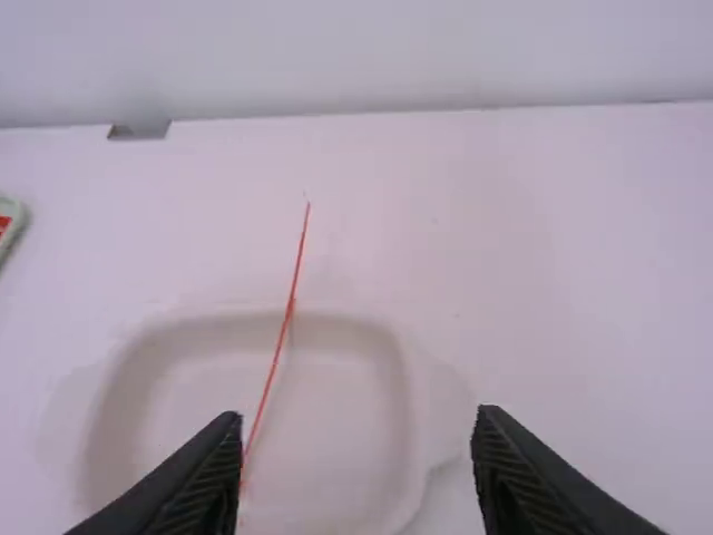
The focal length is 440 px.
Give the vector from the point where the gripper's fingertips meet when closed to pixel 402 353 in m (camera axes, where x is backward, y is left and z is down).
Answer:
(-0.176, -0.027, 0.015)

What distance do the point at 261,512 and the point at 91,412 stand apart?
11.2 cm

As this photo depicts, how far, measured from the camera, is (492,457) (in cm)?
8.3

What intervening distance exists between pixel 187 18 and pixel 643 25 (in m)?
0.443

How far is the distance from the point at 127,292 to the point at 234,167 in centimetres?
16.0

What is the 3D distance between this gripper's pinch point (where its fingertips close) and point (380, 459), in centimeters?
18.4

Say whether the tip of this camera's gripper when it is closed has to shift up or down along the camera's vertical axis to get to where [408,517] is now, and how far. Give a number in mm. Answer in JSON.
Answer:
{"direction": "down", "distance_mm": 87}

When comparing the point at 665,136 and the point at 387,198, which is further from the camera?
the point at 665,136

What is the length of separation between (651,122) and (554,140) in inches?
4.49

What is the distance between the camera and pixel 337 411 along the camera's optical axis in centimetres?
28.3

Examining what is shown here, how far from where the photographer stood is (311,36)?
1.413 feet

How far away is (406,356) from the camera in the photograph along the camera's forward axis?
0.880ft

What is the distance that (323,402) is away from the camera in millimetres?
287

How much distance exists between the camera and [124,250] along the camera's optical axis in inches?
14.70

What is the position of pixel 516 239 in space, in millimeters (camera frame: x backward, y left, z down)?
(-367, -133, -28)

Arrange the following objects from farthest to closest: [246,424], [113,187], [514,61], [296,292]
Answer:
[514,61], [113,187], [296,292], [246,424]

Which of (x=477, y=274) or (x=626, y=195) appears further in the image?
(x=626, y=195)

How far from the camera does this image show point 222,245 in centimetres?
37.2

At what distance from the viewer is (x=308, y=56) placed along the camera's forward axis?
0.446 metres

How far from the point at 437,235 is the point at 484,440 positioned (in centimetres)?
29.3

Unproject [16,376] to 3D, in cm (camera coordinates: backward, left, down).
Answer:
(-30.7, 24.3, 7.3)

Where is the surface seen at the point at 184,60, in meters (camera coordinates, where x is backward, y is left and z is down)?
(-0.450, 0.180, -0.220)

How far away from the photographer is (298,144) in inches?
17.83

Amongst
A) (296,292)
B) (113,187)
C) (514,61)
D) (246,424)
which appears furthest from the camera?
(514,61)

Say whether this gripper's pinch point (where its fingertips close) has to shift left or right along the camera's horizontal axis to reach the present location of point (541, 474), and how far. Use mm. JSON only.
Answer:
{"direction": "right", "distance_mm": 27}

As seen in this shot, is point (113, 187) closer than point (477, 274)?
No

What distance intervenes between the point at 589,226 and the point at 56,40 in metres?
0.542
